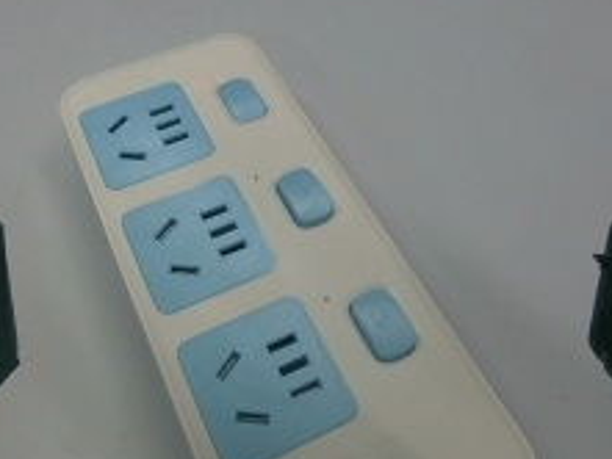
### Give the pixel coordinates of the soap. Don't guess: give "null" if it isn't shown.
null

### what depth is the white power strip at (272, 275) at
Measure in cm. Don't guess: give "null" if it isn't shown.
About 15.9 centimeters

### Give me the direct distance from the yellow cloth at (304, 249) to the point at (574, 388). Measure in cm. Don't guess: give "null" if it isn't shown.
null

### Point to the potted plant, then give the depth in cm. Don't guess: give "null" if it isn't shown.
null

